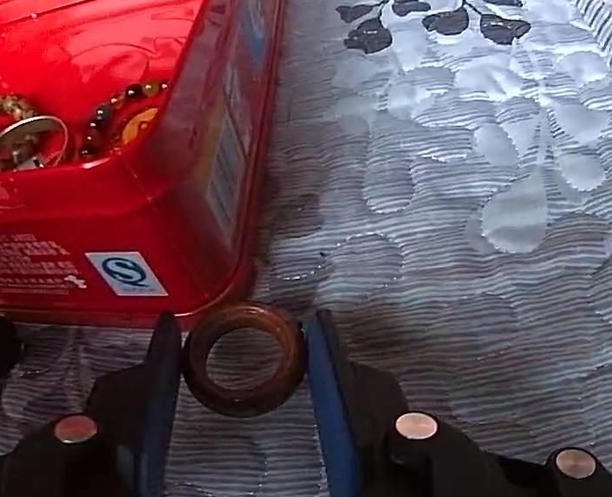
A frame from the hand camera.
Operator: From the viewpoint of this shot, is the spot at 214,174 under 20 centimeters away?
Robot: Yes.
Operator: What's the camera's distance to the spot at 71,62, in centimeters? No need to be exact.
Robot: 25 centimeters.
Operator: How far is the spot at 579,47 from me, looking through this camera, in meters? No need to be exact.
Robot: 0.18 meters.
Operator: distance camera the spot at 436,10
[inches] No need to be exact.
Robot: 8 inches.
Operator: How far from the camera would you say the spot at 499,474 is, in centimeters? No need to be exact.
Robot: 8 centimeters.
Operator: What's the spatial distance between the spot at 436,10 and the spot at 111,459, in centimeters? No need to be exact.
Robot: 21 centimeters.
